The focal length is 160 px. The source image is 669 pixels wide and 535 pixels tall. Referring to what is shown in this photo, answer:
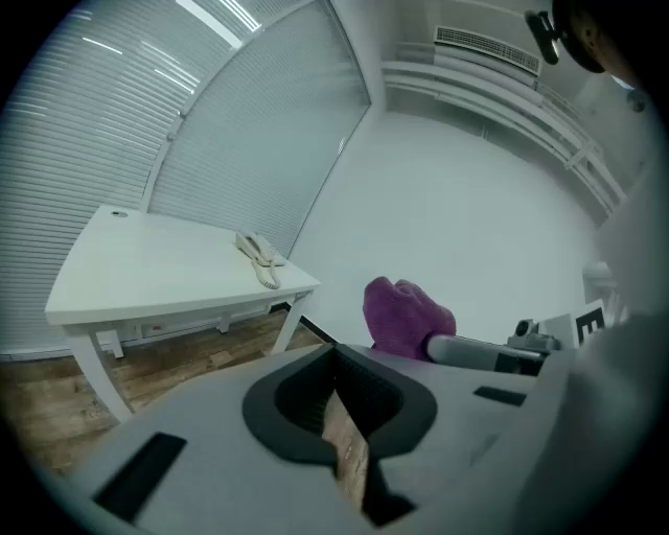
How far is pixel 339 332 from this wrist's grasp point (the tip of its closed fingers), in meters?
1.553

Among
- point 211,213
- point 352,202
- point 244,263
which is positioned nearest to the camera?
point 244,263

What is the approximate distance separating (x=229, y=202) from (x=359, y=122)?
1.361 m

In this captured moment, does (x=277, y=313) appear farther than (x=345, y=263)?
Yes

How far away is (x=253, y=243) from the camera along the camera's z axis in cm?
60.9

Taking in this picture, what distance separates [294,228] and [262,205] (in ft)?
1.300

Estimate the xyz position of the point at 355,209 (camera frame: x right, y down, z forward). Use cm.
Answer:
(16.4, -50.7, 136.8)

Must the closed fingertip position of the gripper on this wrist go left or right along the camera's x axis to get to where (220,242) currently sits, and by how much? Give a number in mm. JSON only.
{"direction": "left", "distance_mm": 528}

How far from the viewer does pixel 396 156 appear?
1227mm

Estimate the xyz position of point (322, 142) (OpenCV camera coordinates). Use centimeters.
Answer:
(-11.9, -96.4, 104.5)

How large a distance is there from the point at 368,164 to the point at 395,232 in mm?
698

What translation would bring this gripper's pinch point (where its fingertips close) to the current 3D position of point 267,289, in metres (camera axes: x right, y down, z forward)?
(-0.229, 0.023, 0.356)

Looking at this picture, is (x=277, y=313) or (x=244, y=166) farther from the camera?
(x=277, y=313)

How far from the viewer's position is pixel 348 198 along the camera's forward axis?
4.532 feet

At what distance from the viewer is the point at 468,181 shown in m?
1.033

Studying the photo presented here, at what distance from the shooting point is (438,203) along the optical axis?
3.743 feet

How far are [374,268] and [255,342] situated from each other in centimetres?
127.1

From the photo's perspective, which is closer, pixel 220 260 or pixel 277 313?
pixel 220 260

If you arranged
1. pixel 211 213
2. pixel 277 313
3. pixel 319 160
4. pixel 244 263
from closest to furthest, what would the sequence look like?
1. pixel 244 263
2. pixel 211 213
3. pixel 319 160
4. pixel 277 313

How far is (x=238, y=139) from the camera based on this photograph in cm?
59.7

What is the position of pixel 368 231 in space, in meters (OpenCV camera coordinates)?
(0.269, -0.299, 1.345)

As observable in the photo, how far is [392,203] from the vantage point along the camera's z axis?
4.153 ft

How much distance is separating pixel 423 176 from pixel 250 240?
4.651 feet

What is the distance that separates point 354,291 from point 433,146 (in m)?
1.538

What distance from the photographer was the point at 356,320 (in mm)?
1471

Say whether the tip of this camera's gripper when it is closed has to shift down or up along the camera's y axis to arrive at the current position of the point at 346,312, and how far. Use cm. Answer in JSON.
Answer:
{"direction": "down", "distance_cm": 40.8}

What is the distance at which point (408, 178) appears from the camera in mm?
1209
